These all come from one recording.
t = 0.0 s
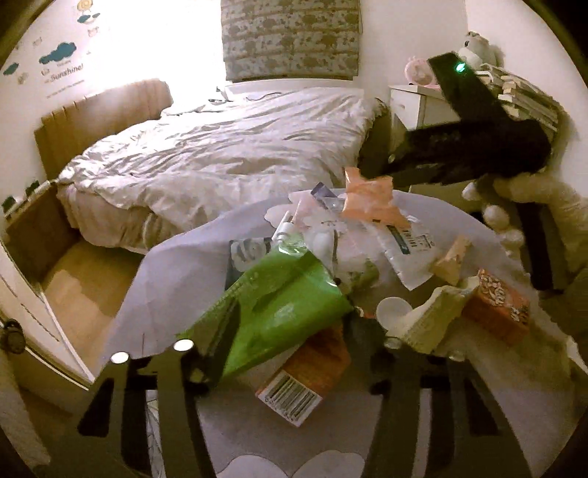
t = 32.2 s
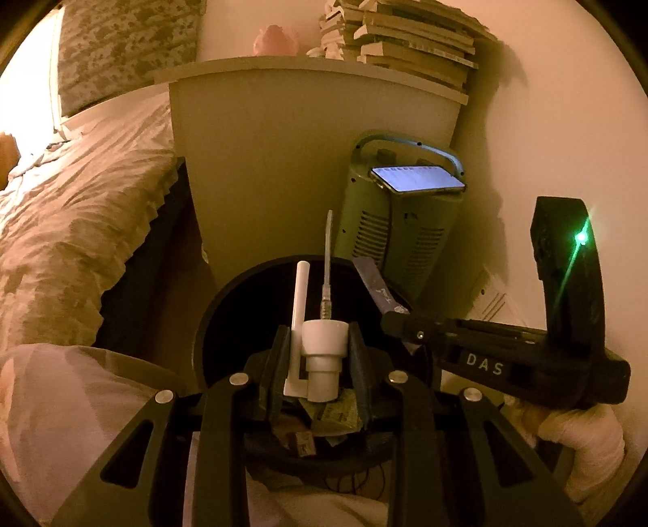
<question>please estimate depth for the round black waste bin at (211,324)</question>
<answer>25.7cm</answer>
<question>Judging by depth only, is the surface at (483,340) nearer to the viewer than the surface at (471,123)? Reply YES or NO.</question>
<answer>YES</answer>
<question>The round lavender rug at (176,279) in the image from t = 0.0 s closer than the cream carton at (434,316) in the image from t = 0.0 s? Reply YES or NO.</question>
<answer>NO</answer>
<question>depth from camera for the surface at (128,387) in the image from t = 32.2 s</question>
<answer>14.5cm</answer>
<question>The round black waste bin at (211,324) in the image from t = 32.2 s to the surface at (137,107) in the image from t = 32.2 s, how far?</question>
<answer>152.8cm</answer>
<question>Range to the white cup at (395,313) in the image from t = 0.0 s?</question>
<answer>17.6cm</answer>
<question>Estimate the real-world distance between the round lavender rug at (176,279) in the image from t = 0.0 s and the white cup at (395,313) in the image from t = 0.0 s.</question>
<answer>21.5cm</answer>
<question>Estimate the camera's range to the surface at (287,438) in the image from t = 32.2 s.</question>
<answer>36.2cm</answer>
